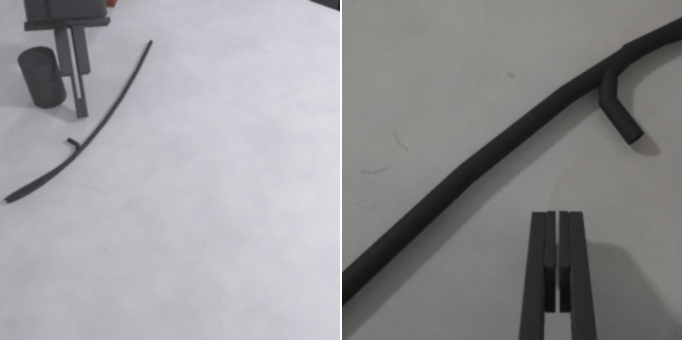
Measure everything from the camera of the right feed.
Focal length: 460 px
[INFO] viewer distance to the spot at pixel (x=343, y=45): 13.8 cm
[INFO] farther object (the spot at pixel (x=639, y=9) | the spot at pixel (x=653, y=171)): The spot at pixel (x=639, y=9)
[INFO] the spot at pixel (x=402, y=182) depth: 12.5 cm
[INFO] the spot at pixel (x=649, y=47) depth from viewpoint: 14.2 cm
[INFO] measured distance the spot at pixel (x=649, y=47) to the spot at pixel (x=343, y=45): 9.1 cm
